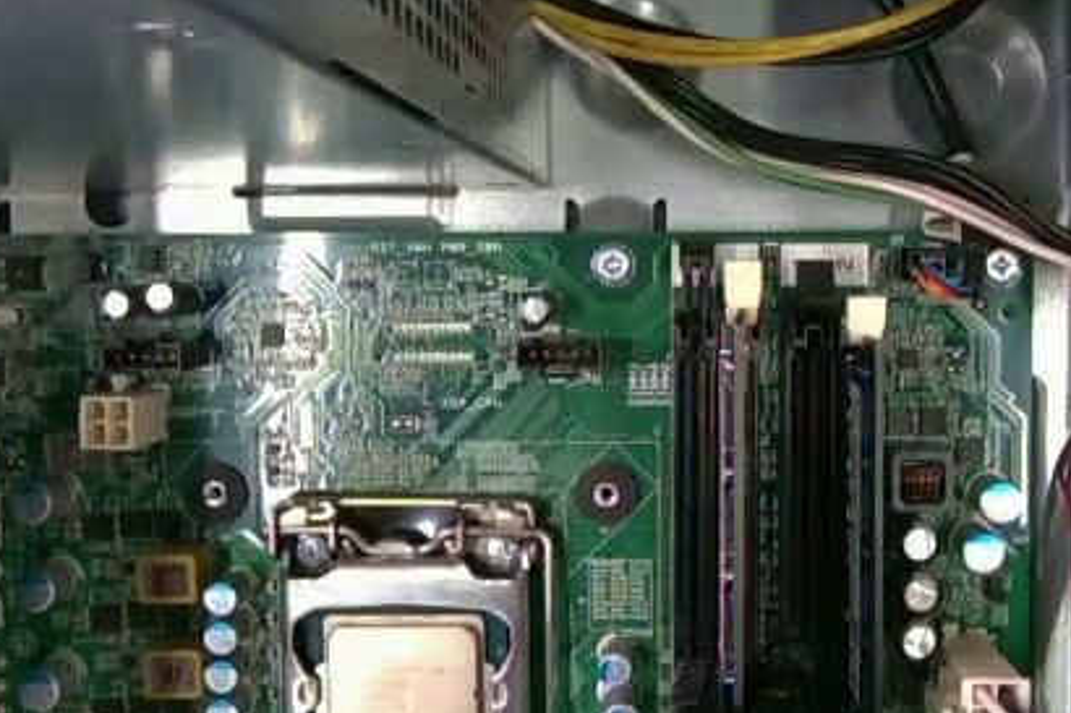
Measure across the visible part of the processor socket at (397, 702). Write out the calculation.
Real size ≈ 3.0 cm
Opposite edges: (322, 702), (481, 702)
Size in the image = 481 - 322 = 159 px
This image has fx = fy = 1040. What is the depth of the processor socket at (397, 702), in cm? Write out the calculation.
Depth = focal length × real size / size in the image = 1040 × 3.0 / 159 = 19.6 cm
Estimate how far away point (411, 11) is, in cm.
10.4
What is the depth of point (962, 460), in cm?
19.2
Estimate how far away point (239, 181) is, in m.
0.192
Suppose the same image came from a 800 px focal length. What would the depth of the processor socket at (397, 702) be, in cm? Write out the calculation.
Depth = focal length × real size / size in the image = 800 × 3.0 / 159 = 15.1 cm
